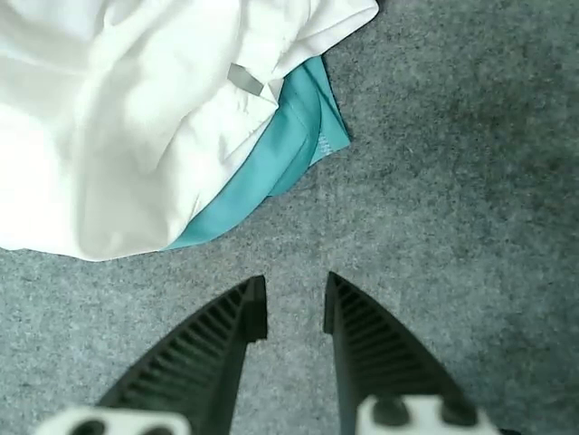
Q1. Please report the distance between the lens and the teal shirt at 289,137. Use a full sentence.
A1. The camera's distance to the teal shirt at 289,137 comes out to 8.8 inches.

Q2. The point at 250,163 or the white shirt at 118,117, farther from camera? Use a full sentence.
A2. For the point at 250,163 versus the white shirt at 118,117, the deeper object is the point at 250,163.

Q3. What's farther from the viewpoint: the point at 277,313 or the point at 308,124? Use a full sentence.
A3. Ranking the point at 277,313 and the point at 308,124 by depth, the farther comes out as the point at 277,313.

Q4. Straight-line distance, the teal shirt at 289,137 to the point at 255,110? Use a full sentence.
A4. The real-world distance between the teal shirt at 289,137 and the point at 255,110 is approximately 0.9 inches.

Q5. The point at 564,140 — depth? Use a full sentence.
A5. The point at 564,140 sits 8.9 inches from the camera.

Q6. Estimate depth: the point at 418,236. Use a full sentence.
A6. Along the camera's viewing axis, the point at 418,236 is 9.6 inches out.

Q7. What's the depth of the point at 247,157 in this frame? Use a full sentence.
A7. Looking through the camera, the point at 247,157 is about 8.9 inches away.

Q8. Guess how far the point at 255,110 is from the lens. Use a full sentence.
A8. The point at 255,110 has a depth from the camera of 8.5 inches.

